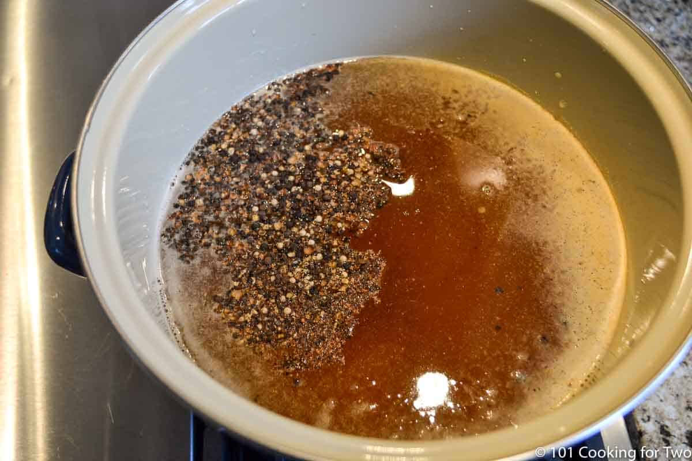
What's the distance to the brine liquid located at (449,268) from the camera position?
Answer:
41.4 centimeters
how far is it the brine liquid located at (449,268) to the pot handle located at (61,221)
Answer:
19.2 centimeters
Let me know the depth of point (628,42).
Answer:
39.6 centimeters
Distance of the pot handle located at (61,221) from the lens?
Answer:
37.1 centimeters
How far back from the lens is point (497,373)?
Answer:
38.9 centimeters
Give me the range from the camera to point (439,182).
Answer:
44.2 centimeters
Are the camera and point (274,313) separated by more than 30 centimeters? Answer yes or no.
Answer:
yes
